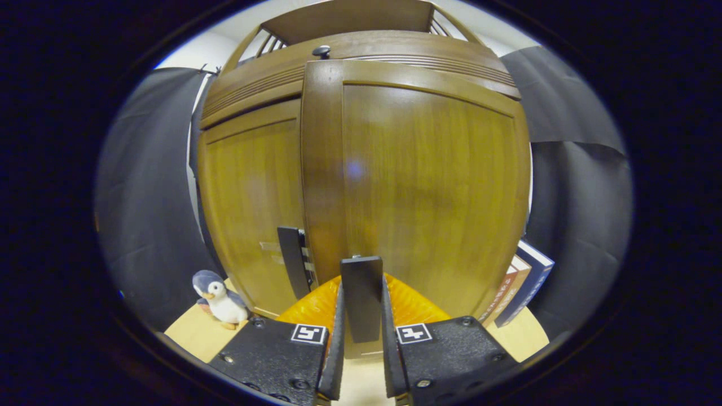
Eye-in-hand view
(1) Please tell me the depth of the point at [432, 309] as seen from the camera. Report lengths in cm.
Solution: 8.4 cm.
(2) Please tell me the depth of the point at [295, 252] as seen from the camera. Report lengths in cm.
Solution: 22.8 cm.
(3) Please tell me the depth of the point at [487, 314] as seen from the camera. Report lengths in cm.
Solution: 28.0 cm.
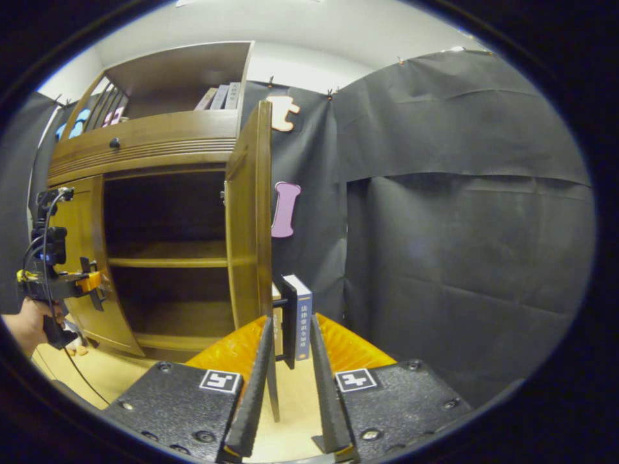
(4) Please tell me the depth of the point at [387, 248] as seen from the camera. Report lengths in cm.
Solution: 79.9 cm.
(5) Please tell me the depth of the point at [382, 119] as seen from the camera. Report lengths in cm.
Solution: 75.6 cm.
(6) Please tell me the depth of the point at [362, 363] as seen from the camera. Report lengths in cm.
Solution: 7.7 cm.
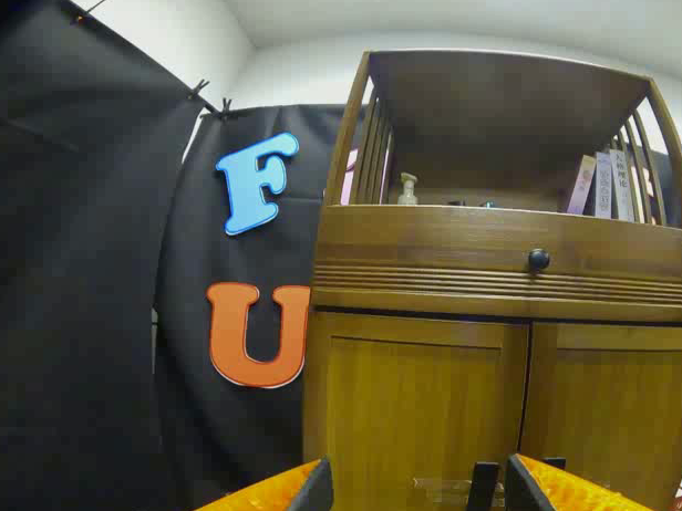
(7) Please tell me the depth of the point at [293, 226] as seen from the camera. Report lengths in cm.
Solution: 88.3 cm.
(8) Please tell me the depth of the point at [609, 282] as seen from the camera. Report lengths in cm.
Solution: 31.9 cm.
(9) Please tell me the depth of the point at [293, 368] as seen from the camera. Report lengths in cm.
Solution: 78.2 cm.
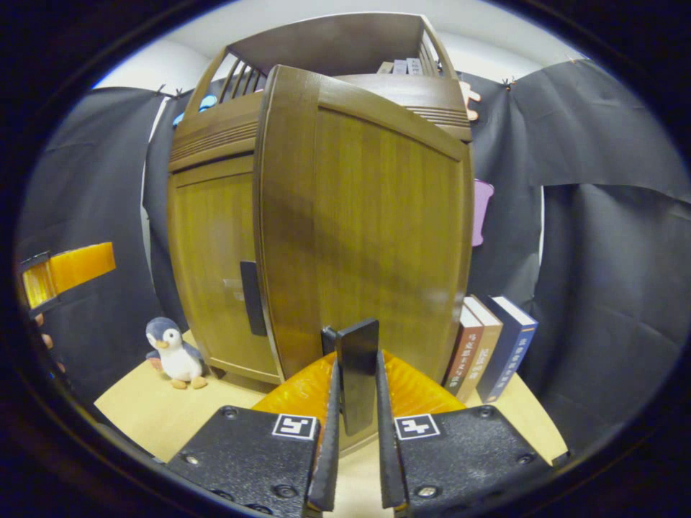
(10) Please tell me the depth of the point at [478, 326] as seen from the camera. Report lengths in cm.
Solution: 35.4 cm.
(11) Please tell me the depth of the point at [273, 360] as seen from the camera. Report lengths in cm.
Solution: 42.9 cm.
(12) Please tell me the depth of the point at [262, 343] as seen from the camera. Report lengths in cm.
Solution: 41.7 cm.
